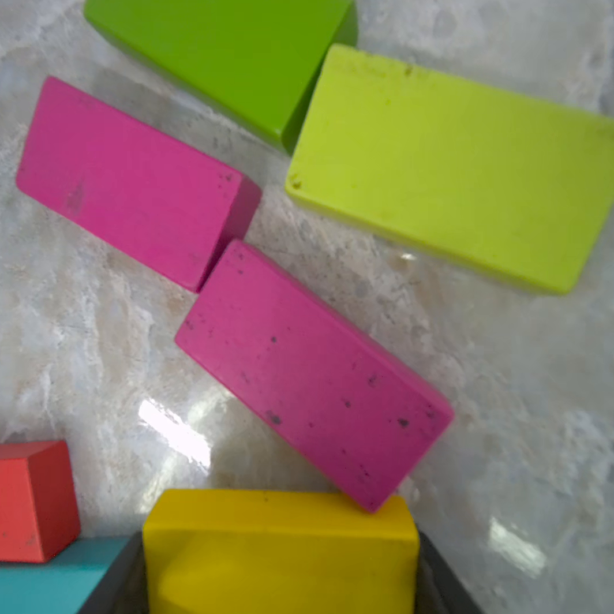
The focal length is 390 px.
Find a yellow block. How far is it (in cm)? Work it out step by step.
Location: (483, 173)
Edges: (308, 115), (606, 214)
Apparent size = √((606 − 308)² + (214 − 115)²) = 314 px
Physical size ≈ 6.1 cm
Distance from the camera = focal length × physical size / apparent size = 390 × 6.1 / 314 = 7.6 cm
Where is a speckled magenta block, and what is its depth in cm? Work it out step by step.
Location: (356, 411)
Edges: (203, 289), (416, 462)
Apparent size = √((416 − 203)² + (462 − 289)²) = 274 px
Physical size ≈ 6.1 cm
Distance from the camera = focal length × physical size / apparent size = 390 × 6.1 / 274 = 8.7 cm
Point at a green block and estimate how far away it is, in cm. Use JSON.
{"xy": [240, 41], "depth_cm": 8.7}
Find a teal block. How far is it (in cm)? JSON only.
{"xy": [25, 601], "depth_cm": 11.6}
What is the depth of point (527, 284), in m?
0.080
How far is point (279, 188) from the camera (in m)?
0.102
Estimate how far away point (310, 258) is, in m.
0.102
